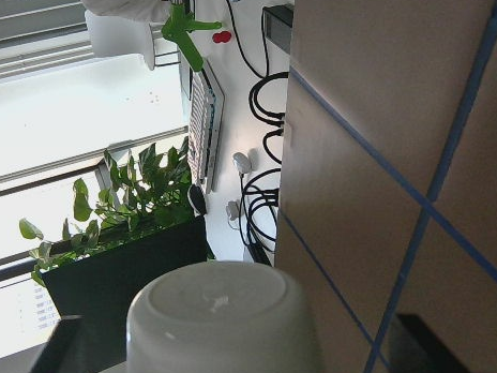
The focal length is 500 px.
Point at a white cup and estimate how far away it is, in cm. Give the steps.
Pixel: (221, 331)
Edge pixels: (127, 332), (314, 332)
Size in the image = 314 - 127 = 187 px
True size ≈ 5.5 cm
Depth = focal length × true size / size in the image = 500 × 5.5 / 187 = 14.7 cm
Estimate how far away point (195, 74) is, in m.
1.155
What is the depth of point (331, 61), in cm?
49.5
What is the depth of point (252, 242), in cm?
112.0
